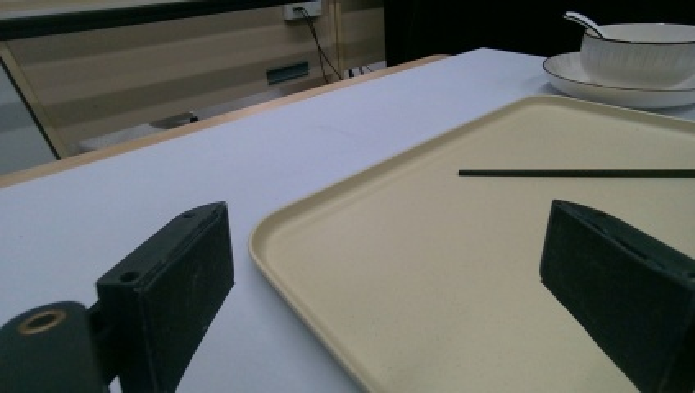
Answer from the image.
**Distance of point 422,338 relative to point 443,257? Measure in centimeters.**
5.8 centimeters

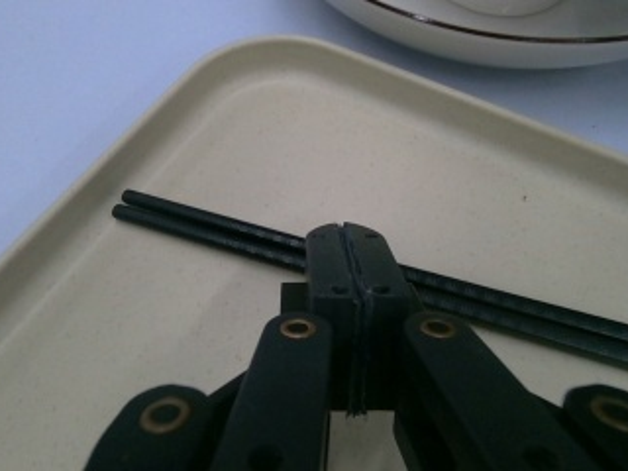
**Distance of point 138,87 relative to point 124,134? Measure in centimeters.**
3.3 centimeters

